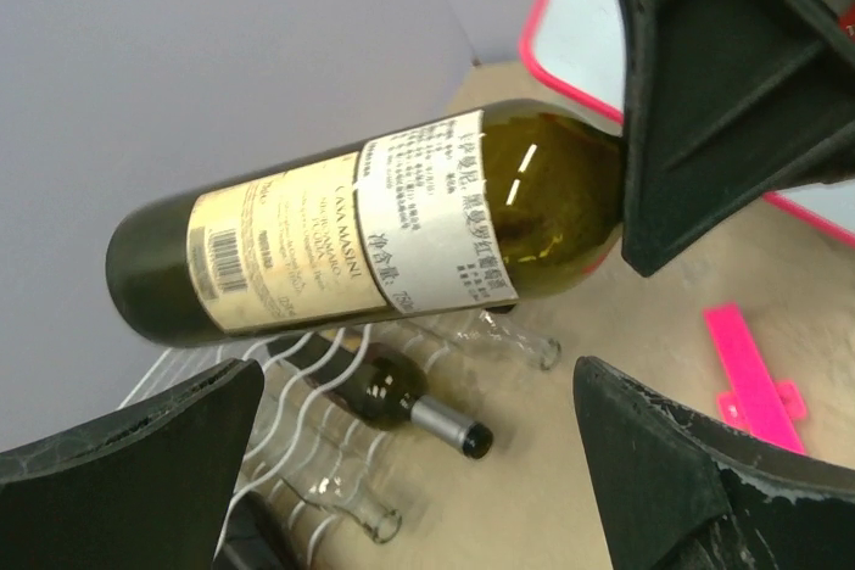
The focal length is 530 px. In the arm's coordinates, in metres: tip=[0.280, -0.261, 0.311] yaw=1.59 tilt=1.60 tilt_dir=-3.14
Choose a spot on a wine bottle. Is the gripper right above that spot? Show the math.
Wine bottle: pixel (453, 216)
Spot straight below the gripper: below the image
Error right in the image ≈ 0.019 m
Error up in the image ≈ 0.046 m
Image right, in the arm's axes = (cos(yaw), sin(yaw)) = (cos(1.59), sin(1.59)) = (-0.019, 1.000)
Image up, in the arm's axes = (-sin(yaw), cos(yaw)) = (-1.000, -0.019)
Move = error right × image right + error up × image up = 0.019 × (-0.019, 1.000) + 0.046 × (-1.000, -0.019) = (-0.046, 0.018) m
Target = tip + move = (0.280, -0.261) + (-0.046, 0.018) = (0.234, -0.243) m
Length of the move = √((-0.046)² + 0.018²) = 0.049 m
Lined up (within 0.02 m)? 0.049 ≥ 0.02, so no
